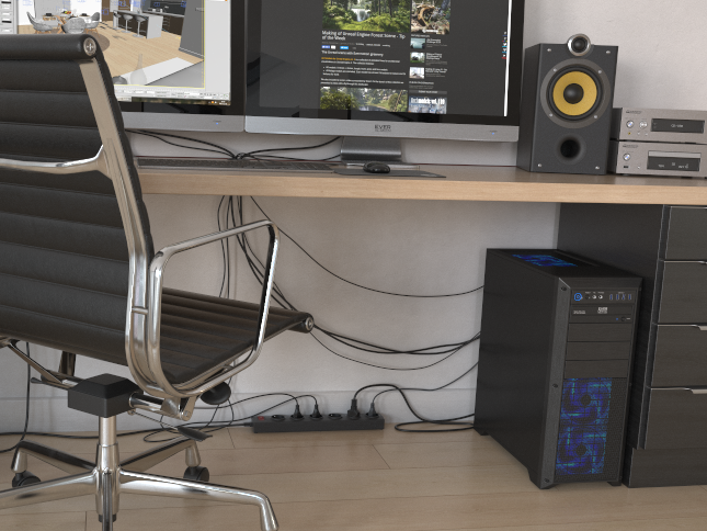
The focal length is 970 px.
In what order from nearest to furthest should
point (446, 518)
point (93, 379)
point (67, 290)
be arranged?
point (67, 290), point (93, 379), point (446, 518)

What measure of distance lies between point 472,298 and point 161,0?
1.20 m

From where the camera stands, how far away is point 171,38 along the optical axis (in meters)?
2.38

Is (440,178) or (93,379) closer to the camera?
(93,379)

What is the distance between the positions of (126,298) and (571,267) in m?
1.24

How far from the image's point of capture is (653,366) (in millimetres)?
2336

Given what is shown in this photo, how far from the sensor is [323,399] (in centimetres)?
277

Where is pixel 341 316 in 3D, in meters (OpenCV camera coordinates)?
(-0.03, 0.14, 2.75)

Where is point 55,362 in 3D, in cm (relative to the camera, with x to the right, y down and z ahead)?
(-80, 26, 258)

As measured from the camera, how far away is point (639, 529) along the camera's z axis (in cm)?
219

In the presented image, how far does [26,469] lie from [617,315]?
1410mm

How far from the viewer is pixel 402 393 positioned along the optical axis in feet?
9.22

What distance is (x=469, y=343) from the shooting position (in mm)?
2862

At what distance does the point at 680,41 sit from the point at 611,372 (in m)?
1.08

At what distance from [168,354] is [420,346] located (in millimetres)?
1183

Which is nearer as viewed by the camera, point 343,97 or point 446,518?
point 446,518

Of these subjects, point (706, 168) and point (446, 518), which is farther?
point (706, 168)

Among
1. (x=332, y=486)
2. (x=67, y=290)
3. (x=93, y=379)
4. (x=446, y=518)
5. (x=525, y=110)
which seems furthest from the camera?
(x=525, y=110)

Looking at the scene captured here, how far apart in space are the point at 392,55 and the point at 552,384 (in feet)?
3.01

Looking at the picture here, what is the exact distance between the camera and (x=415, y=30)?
2.51m

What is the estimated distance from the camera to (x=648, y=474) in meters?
2.43

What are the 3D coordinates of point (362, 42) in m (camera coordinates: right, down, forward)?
(0.02, -0.57, 2.49)

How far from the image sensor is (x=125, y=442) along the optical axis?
2545 mm
